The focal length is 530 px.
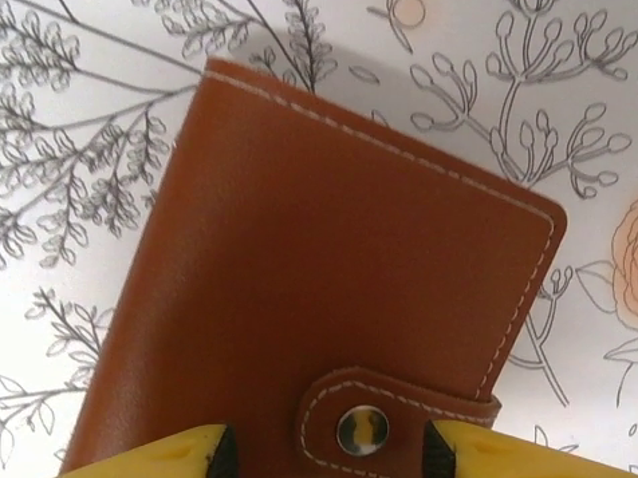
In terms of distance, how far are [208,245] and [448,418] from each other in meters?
0.056

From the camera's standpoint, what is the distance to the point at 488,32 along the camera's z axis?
0.110 meters

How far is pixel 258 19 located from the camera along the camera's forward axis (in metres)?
0.102

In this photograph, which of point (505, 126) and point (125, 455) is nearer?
point (125, 455)

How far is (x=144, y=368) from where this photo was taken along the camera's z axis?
0.301 feet

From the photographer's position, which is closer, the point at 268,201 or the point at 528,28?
the point at 268,201

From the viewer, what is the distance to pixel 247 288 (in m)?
0.091

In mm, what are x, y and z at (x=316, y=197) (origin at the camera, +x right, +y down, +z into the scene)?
(0, -7, 90)

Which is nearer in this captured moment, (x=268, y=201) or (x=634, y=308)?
(x=268, y=201)

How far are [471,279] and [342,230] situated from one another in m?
0.027

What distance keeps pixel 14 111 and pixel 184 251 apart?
0.141ft

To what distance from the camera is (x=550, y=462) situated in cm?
7.2

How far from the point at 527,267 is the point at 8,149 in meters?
0.100

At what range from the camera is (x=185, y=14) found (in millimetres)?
100

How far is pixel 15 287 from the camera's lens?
102 mm

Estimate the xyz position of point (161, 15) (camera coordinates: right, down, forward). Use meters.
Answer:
(-0.030, -0.042, 0.099)

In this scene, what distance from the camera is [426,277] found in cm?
9.5
